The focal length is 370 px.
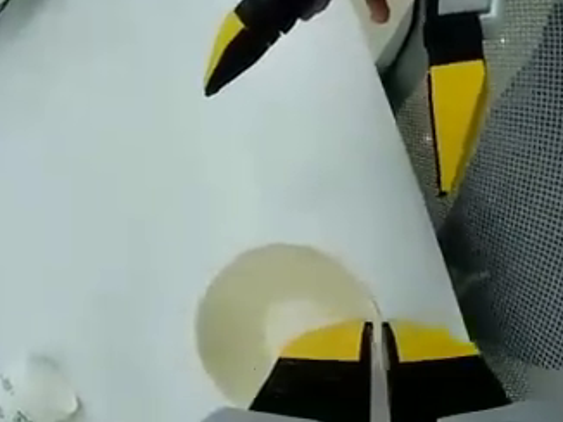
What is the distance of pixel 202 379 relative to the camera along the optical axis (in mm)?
232

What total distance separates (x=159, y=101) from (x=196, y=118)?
53mm

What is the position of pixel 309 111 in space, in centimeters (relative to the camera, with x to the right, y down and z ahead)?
(2.3, -8.4, 30.1)

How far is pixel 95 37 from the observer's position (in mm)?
415

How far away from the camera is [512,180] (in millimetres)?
244

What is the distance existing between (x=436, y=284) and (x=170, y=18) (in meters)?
0.412

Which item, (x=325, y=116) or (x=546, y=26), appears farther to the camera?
(x=325, y=116)

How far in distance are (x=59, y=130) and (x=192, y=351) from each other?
11.07 inches

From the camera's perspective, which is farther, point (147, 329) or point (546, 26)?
point (147, 329)

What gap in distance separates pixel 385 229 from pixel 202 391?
0.573 feet

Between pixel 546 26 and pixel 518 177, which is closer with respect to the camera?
pixel 546 26

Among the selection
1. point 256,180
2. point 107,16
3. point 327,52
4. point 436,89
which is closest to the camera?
point 436,89

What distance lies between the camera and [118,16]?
426mm

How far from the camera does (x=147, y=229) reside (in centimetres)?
28.5

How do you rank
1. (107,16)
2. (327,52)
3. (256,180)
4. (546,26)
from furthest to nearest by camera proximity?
(107,16) → (327,52) → (256,180) → (546,26)

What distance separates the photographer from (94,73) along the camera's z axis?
381mm

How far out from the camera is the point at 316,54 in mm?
327

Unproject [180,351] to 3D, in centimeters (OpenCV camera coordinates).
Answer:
(-7.6, 10.1, 24.2)

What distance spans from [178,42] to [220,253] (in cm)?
24.9

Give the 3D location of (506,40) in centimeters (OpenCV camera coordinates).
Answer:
(16.4, -12.5, 21.1)

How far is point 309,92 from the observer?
0.310 meters

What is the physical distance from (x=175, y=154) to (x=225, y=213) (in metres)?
0.076

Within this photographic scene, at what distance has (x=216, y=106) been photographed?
1.055 ft
